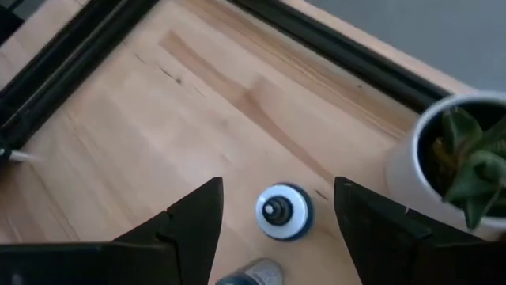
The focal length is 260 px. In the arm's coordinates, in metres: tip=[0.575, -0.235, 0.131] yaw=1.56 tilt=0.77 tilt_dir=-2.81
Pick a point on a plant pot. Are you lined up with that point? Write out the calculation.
Plant pot: at (408, 171)
Spot straight below the gripper: (313, 212)
Offset right in the picture ≈ 0.065 m
Offset up in the picture ≈ 0.018 m
Picture right, in the arm's axes = (cos(yaw), sin(yaw)) = (cos(1.56), sin(1.56)) = (0.011, 1.000)
Picture up, in the arm's axes = (-sin(yaw), cos(yaw)) = (-1.000, 0.011)
Move = offset right × picture right + offset up × picture up = 0.065 × (0.011, 1.000) + 0.018 × (-1.000, 0.011) = (-0.017, 0.065) m
Target = tip + move = (0.575, -0.235) + (-0.017, 0.065) = (0.558, -0.170) m
Distance to move = √((-0.017)² + 0.065²) = 0.067 m
Lined up (within 0.02 m)? 0.067 ≥ 0.02, so no
